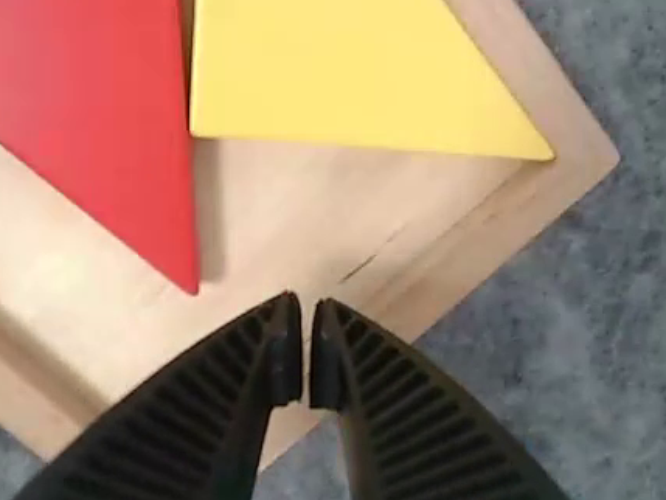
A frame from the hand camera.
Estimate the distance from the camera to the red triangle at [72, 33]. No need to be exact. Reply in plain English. Seen from the camera, the red triangle at [72, 33] lies at a depth of 12 cm.
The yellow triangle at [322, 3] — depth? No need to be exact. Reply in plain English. The yellow triangle at [322, 3] appears at a camera distance of 13 cm.
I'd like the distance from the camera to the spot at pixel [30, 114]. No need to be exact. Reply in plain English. Along the camera's viewing axis, the spot at pixel [30, 114] is 12 cm out.
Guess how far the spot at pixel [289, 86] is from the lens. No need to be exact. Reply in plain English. From where the picture was taken, the spot at pixel [289, 86] is about 13 cm away.
